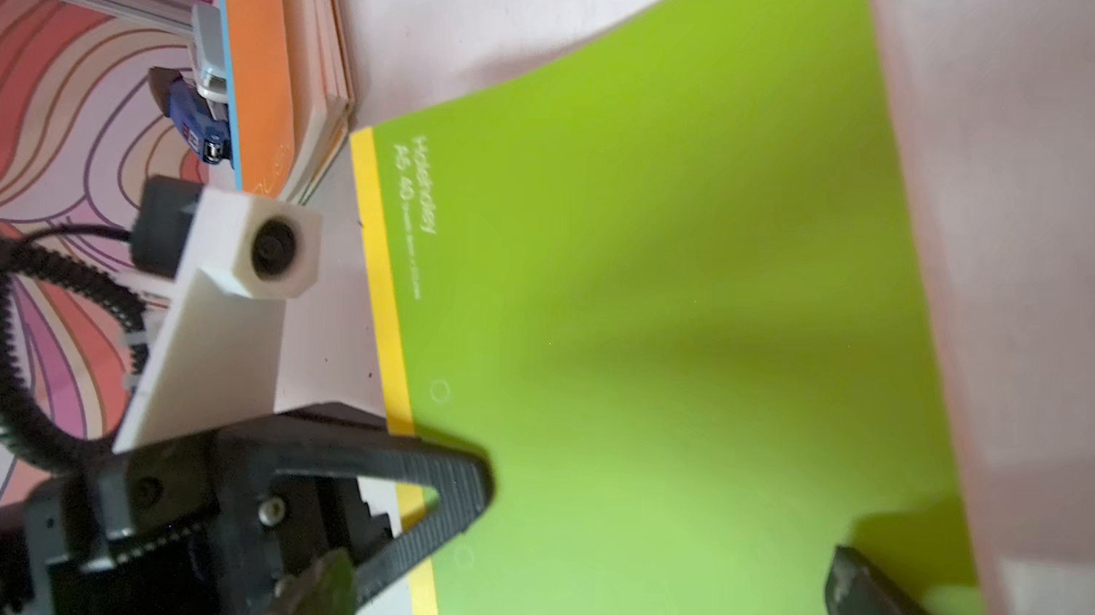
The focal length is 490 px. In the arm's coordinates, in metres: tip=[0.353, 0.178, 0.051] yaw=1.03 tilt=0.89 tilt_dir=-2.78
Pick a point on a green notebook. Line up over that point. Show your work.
Green notebook: pixel (650, 292)
Spot straight below the gripper: (698, 526)
Gap right in the image: about -0.013 m
Gap up in the image: about 0.054 m
Image right, in the arm's axes = (cos(yaw), sin(yaw)) = (cos(1.03), sin(1.03)) = (0.515, 0.857)
Image up, in the arm's axes = (-sin(yaw), cos(yaw)) = (-0.857, 0.515)
Move = gap right * image right + gap up * image up = -0.013 * (0.515, 0.857) + 0.054 * (-0.857, 0.515) = (-0.053, 0.017) m
New position = tip + move = (0.353, 0.178) + (-0.053, 0.017) = (0.300, 0.195) m
Distance to move = sqrt((-0.053)^2 + 0.017^2) = 0.056 m
Lined up before moving (within 0.02 m)? 0.056 >= 0.02, so no
